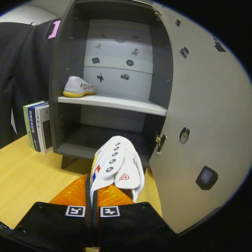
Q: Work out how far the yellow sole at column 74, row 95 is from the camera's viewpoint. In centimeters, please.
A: 31 cm
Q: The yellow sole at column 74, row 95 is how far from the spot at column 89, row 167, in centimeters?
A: 31 cm
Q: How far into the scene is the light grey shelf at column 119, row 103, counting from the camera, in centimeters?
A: 31 cm
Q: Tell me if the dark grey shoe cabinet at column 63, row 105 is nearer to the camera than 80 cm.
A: Yep
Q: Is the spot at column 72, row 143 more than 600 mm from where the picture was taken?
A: Nope
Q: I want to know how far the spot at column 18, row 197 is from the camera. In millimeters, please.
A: 153 mm
